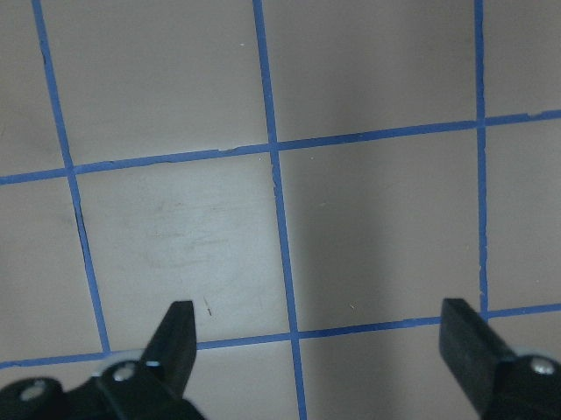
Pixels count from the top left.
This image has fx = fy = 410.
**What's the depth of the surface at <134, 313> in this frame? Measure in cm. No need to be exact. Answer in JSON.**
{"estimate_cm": 50}

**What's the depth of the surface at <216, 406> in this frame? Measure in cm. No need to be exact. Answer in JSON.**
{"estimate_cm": 51}

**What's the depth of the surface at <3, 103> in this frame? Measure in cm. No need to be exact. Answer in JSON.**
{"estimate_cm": 46}

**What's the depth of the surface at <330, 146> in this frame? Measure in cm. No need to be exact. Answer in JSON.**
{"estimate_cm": 47}

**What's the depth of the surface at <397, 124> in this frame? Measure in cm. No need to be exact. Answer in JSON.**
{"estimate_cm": 47}

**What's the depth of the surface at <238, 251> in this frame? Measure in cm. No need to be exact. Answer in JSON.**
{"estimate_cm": 49}

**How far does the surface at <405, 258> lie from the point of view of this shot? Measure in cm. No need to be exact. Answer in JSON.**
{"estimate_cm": 49}

